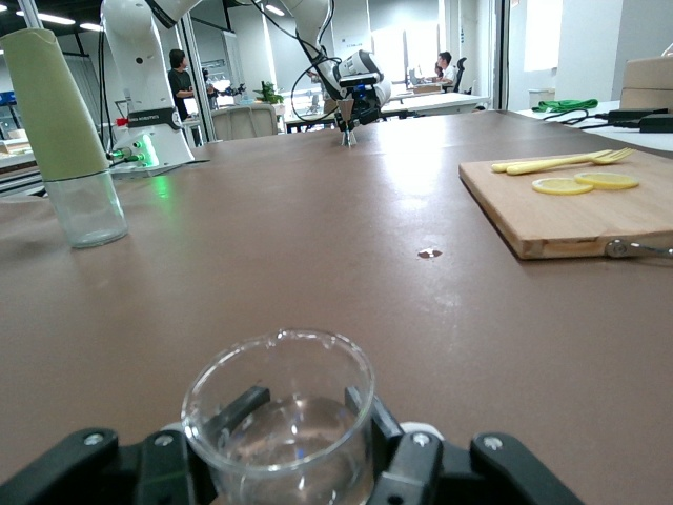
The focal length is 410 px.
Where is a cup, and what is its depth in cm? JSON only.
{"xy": [279, 405], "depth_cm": 14.7}
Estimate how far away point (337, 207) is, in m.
0.525
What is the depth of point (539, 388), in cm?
18.7
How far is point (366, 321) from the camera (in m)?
0.260
